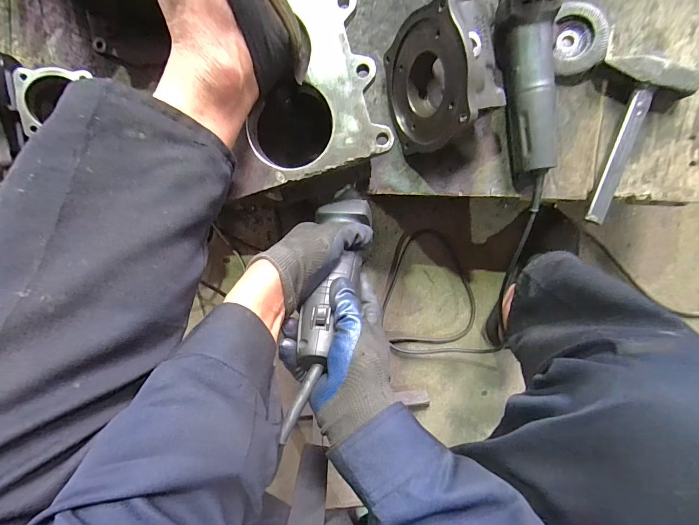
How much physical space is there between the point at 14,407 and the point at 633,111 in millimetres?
706

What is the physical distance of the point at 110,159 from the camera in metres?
0.266

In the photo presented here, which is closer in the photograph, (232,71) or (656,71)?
(232,71)

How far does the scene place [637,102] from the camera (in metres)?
0.489

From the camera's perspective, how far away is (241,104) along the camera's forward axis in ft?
1.126

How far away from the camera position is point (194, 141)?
0.993 ft

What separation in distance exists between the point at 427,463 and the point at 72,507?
0.213 metres

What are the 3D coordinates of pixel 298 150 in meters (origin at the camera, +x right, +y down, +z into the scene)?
(-0.076, -0.168, 0.541)

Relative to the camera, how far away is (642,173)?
0.509 metres

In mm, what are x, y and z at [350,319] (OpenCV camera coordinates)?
(1, 50, 308)

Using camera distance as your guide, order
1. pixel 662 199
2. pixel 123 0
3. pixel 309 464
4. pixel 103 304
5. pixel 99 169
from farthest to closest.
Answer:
pixel 662 199 → pixel 123 0 → pixel 309 464 → pixel 99 169 → pixel 103 304

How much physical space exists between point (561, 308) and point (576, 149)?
24.8cm

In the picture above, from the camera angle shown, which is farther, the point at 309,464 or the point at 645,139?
the point at 645,139

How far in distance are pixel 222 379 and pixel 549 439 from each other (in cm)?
23.2

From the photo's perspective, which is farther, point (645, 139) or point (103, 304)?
point (645, 139)

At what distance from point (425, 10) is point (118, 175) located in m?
0.372

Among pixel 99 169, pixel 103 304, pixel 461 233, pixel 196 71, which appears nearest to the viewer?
pixel 103 304

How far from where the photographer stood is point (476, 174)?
1.725 ft

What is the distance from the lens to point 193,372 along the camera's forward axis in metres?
0.236

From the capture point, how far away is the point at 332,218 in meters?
0.420

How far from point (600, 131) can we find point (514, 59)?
6.79 inches

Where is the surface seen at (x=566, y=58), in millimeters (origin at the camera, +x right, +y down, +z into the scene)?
(309, -288, 511)

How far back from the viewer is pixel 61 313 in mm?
222
